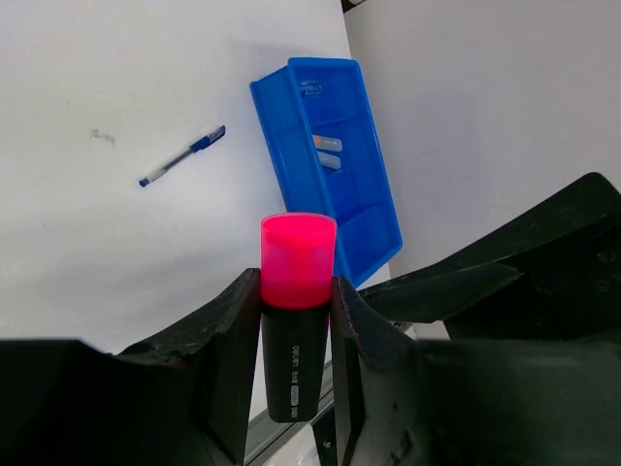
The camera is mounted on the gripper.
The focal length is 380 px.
The z-distance from the camera to point 332,47 is 75.0 cm.
Of the pair point 570,121 and point 308,351, the one farther out is point 570,121.
Between point 563,44 and point 142,423, the lens is nearest to point 142,423.
From where the picture was taken, point 612,211 is about 14.7 cm away.
